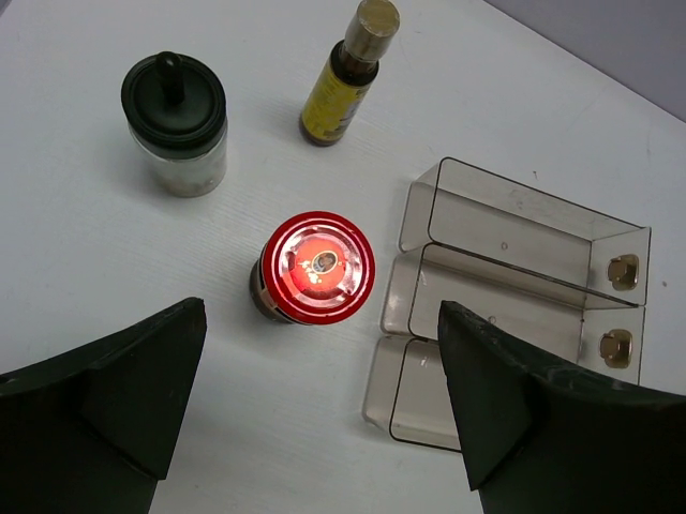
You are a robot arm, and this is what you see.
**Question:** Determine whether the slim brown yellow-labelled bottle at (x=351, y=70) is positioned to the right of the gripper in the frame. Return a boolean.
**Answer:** True

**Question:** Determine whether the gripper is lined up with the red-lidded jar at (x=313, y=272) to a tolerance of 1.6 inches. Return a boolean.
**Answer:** False

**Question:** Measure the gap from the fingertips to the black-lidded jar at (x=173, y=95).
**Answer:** 17.4 centimetres

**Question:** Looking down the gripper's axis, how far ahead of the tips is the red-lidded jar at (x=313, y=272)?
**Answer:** 6.4 centimetres

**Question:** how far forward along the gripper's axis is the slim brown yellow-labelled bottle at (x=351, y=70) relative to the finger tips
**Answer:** 20.2 centimetres

